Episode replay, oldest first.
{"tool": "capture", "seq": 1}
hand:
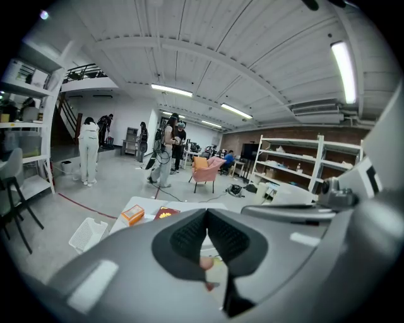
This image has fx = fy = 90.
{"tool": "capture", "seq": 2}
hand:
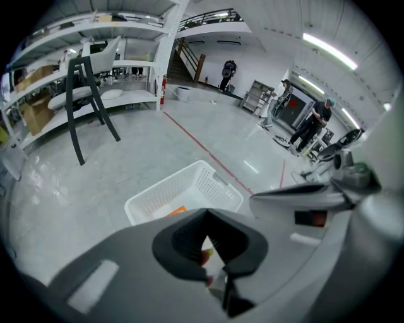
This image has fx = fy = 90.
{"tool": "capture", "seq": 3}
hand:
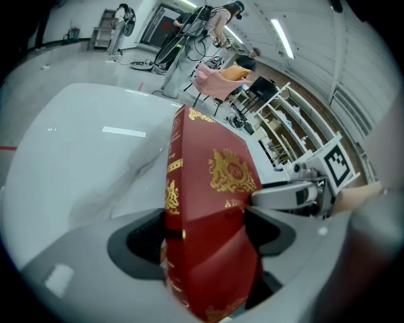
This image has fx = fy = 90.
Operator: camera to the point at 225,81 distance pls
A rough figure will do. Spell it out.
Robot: One hundred ten centimetres
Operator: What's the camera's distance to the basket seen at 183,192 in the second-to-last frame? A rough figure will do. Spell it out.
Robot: Fifty centimetres
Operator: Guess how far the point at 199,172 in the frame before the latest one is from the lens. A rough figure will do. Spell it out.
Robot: Forty-six centimetres
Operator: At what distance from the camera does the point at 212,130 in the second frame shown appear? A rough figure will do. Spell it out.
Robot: One hundred fourteen centimetres
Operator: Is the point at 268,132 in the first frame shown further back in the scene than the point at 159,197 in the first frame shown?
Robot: Yes
